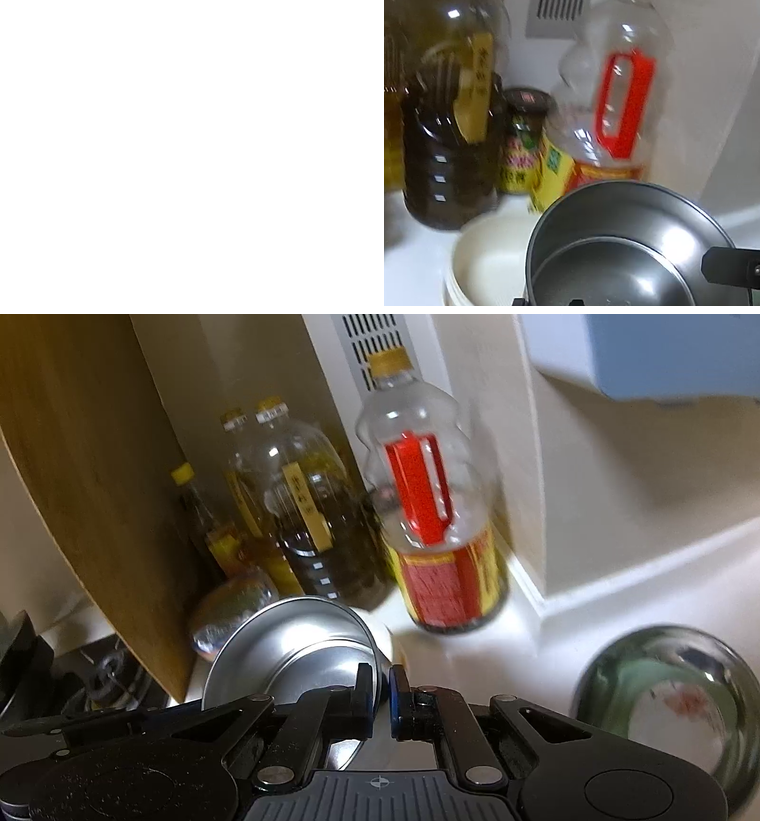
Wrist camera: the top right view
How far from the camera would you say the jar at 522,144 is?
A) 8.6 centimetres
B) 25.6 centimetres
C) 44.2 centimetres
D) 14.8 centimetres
C) 44.2 centimetres
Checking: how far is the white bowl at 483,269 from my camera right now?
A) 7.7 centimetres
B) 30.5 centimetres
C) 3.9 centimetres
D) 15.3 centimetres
B) 30.5 centimetres
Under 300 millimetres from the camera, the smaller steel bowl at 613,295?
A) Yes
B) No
A) Yes
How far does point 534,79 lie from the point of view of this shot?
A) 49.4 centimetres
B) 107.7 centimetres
A) 49.4 centimetres
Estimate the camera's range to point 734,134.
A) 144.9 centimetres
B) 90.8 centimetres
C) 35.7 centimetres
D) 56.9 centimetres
C) 35.7 centimetres
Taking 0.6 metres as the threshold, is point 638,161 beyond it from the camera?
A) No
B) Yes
A) No
